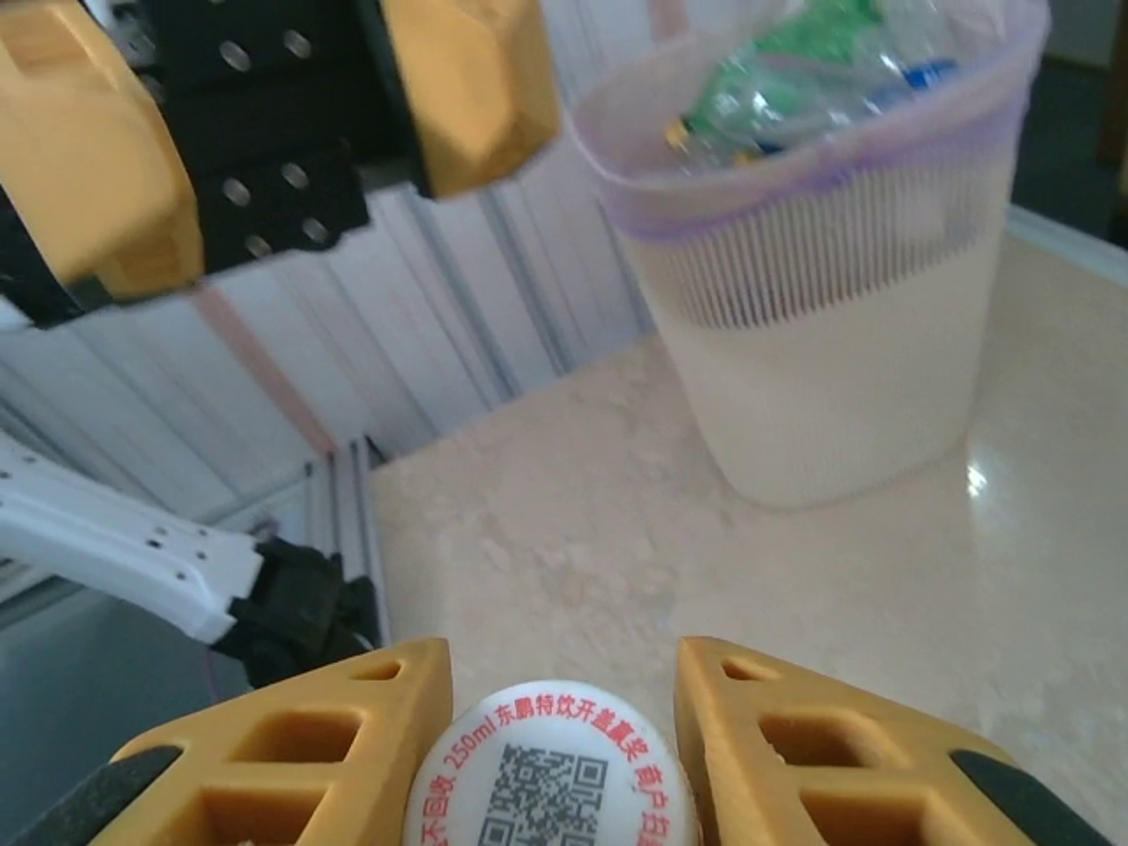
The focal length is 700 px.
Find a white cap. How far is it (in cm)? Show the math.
Position in the image: (550, 762)
Edge pixels: (423, 763), (677, 763)
Size in pixels = 677 - 423 = 254 px
Actual size ≈ 2.6 cm
Depth = focal length × actual size / size in pixels = 700 × 2.6 / 254 = 7.2 cm
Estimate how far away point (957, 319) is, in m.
0.44
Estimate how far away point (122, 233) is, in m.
0.12
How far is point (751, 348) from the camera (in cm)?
42.5
